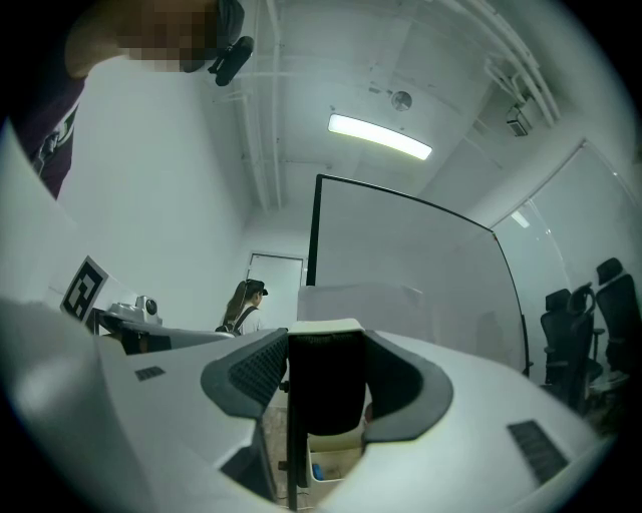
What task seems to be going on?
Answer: Holding a dark object over a bin
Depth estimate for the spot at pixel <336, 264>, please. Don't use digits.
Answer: fifteen inches
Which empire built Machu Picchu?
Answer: The Inca Empire
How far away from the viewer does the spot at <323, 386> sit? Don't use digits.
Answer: three inches
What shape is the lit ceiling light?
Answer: Long and rectangular
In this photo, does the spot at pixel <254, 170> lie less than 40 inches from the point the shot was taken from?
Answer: no
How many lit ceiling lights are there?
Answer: There is one lit ceiling light.
